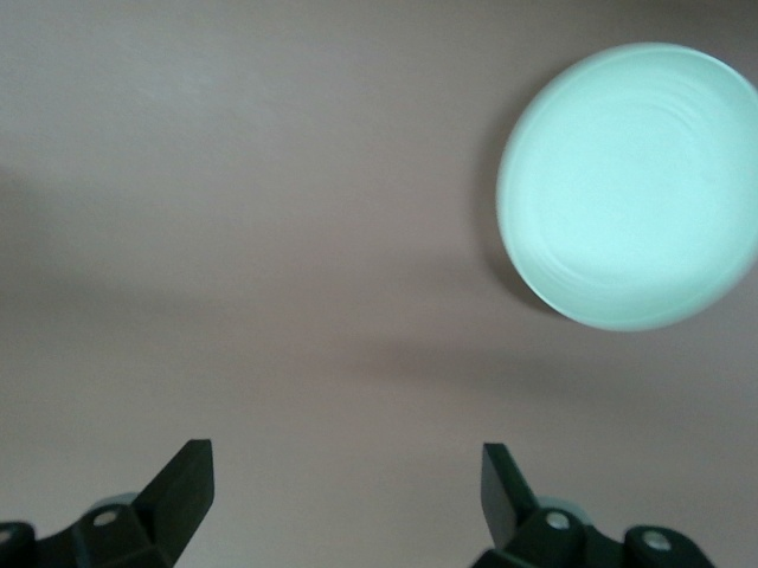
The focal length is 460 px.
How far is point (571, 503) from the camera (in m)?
0.469
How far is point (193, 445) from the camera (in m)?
0.143
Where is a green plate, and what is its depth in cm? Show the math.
Position in the image: (628, 191)
Edge pixels: (626, 45), (626, 330)
Apparent size = 330 - 45 = 285 px
True size ≈ 23.9 cm
Distance from the camera = focal length · true size / apparent size = 460 · 23.9 / 285 = 38.6 cm
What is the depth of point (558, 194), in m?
0.392
